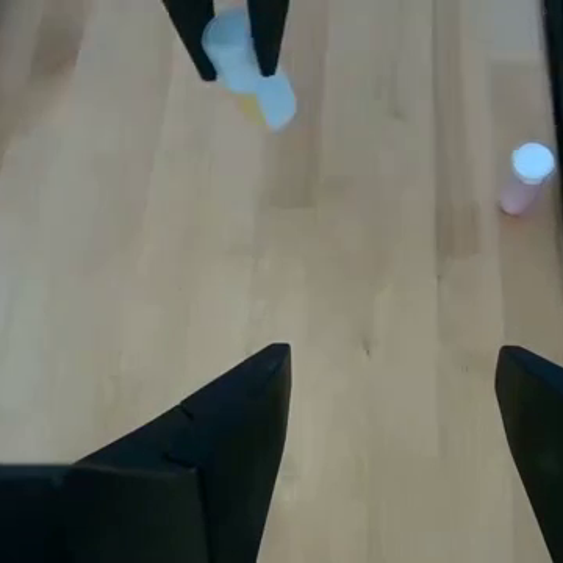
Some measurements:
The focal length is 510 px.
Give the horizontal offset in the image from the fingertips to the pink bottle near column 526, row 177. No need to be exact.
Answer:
Right: 10 centimetres
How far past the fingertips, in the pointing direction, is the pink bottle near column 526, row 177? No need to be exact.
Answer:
24 centimetres
